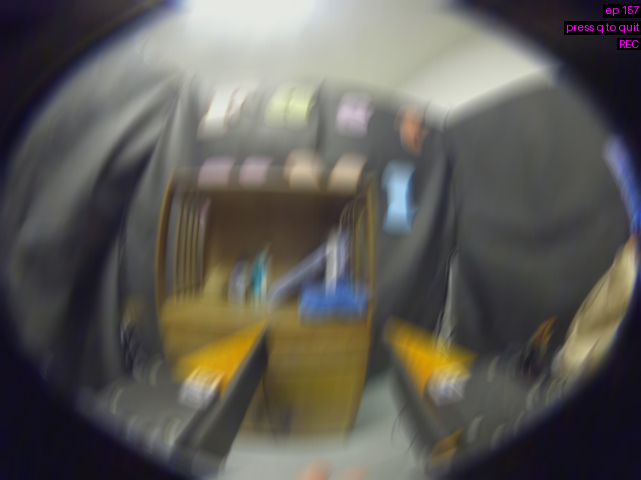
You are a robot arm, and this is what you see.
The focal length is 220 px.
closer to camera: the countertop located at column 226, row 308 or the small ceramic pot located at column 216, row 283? the countertop
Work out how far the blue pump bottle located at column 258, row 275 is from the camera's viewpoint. 75.3 centimeters
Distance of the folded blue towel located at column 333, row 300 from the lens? 50.3 centimeters
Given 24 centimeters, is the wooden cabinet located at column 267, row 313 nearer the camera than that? no
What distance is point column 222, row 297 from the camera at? 67.6 centimeters
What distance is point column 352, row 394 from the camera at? 48.5 centimeters
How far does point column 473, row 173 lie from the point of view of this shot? 96.6 centimeters
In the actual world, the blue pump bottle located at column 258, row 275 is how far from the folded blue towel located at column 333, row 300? 35.9 centimeters
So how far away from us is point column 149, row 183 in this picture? 75.8 centimeters
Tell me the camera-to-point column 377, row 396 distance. 78.1 centimeters
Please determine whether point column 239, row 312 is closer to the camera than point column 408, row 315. yes
